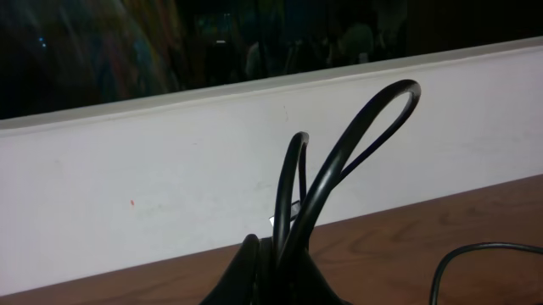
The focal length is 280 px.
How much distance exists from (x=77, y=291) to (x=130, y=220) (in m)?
0.188

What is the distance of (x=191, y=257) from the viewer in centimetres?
65.9

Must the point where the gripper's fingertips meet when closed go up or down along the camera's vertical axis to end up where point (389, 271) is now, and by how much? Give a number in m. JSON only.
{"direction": "down", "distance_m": 0.207}

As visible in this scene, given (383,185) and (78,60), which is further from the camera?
(383,185)

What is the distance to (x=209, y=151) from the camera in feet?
1.976

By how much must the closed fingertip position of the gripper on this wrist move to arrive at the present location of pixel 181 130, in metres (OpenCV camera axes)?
(-0.194, -0.080, 0.483)

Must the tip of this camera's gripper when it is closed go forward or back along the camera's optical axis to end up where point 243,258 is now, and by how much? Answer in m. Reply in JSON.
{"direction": "back", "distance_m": 0.022}

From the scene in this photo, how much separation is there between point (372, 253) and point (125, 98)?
650 millimetres

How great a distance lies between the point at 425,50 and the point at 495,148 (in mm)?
336

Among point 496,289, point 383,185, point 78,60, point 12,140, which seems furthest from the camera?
point 383,185

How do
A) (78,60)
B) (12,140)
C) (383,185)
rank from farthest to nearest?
(383,185) → (78,60) → (12,140)

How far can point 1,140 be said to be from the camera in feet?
1.724

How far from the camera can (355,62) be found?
2.226 ft

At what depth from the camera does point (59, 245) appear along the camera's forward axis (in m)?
0.613

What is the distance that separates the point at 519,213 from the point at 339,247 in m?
0.458

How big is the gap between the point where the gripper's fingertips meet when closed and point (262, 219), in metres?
0.598

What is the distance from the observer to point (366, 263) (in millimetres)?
580

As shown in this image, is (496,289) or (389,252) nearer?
(496,289)

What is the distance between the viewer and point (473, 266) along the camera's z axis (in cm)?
54.2

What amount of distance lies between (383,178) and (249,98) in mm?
397

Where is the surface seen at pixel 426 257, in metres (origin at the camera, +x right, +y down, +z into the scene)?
(0.321, 0.222, 0.575)

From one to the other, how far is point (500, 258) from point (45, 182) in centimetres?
94.2

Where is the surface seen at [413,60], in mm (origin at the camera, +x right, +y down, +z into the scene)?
(328, -217, 644)

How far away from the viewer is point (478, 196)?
2.455 ft

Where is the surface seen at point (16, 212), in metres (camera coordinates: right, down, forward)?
(-0.542, 0.125, 0.575)

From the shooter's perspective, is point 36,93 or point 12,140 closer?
point 12,140

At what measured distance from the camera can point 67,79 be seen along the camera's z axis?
0.587 metres
